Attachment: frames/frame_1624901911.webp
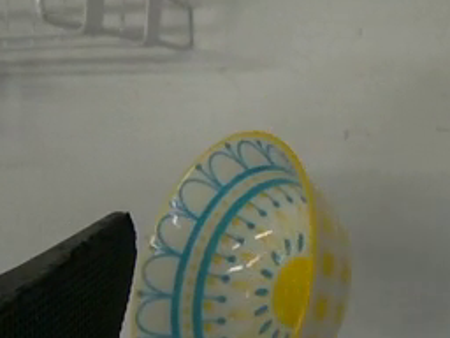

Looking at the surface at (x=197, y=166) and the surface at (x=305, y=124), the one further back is the surface at (x=305, y=124).
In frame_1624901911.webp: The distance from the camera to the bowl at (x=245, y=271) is 32 cm.
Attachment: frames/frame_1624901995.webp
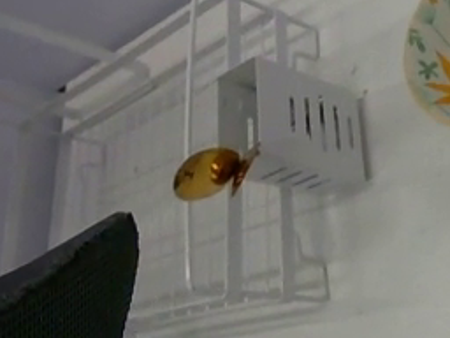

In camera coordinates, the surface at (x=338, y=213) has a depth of 58 cm.
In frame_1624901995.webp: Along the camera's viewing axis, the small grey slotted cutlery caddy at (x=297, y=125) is 52 cm out.
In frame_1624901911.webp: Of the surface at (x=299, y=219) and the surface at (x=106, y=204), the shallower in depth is the surface at (x=299, y=219).
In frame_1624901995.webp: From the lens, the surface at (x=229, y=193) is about 47 cm away.
